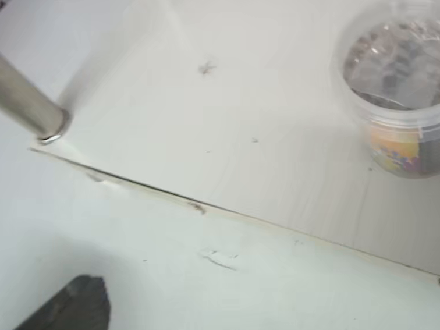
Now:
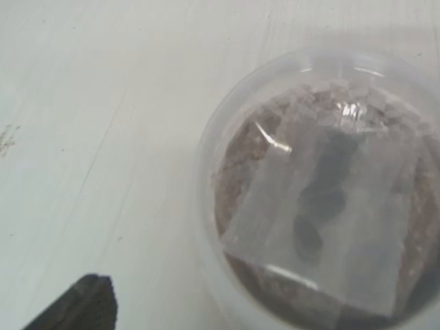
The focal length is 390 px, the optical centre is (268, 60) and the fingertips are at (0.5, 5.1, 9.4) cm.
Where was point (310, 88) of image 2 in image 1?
[396, 19]
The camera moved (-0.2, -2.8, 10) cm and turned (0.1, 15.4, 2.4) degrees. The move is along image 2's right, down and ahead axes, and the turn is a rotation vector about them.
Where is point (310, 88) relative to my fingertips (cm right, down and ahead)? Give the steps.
In image 1: (396, 19)
Lens distortion: small
Without the rotation = (396, 19) rotated by (-0.1, -15.4, -2.4) degrees = (285, 19)
Parallax in y = 19 - 88 = -69 px
Pixels from centre = 19 - 60 = -41 px
Depth = (focal length × move down - pixels from centre × move ahead) / parallax = (390 × (-2.8) - (-41) × 10) / (-69) = (-1092 - (-410)) / (-69) = -682 / (-69) = 9.9 cm
Right of the camera = (x - centre x) × depth / focal length = (310 - 268) × 9.9 / 390 = 1.1 cm
Down from the camera = (y - centre y) × depth / focal length = (88 - 60) × 9.9 / 390 = 0.7 cm
From the fingertips = (right, down, depth) - fingertips = (1.1, 0.7, 9.9) - (0.5, 5.1, 9.4) = (0.6, -4.4, 0.5) cm
Is that point where the fingertips would close? no
